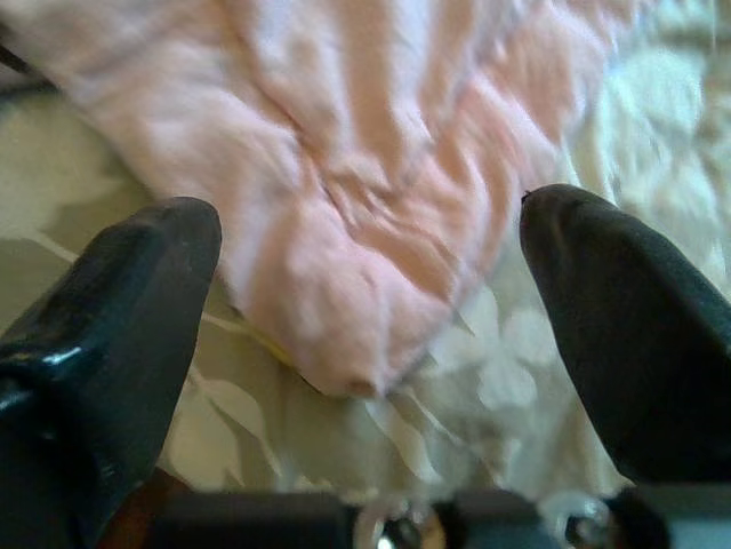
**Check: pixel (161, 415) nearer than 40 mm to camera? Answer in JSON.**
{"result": false}

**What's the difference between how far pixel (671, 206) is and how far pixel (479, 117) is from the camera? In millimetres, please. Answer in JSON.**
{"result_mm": 39}

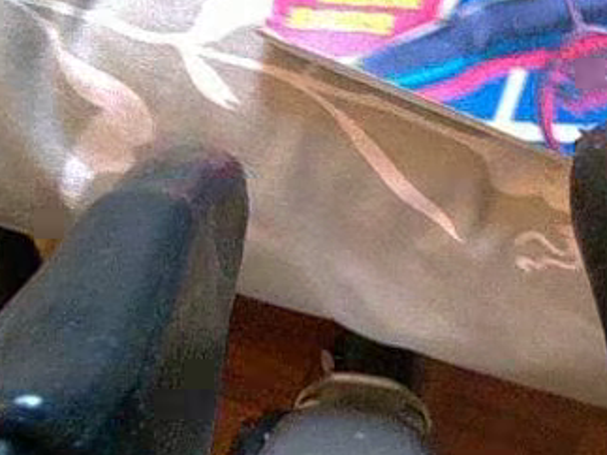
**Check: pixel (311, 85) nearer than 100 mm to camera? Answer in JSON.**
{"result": false}

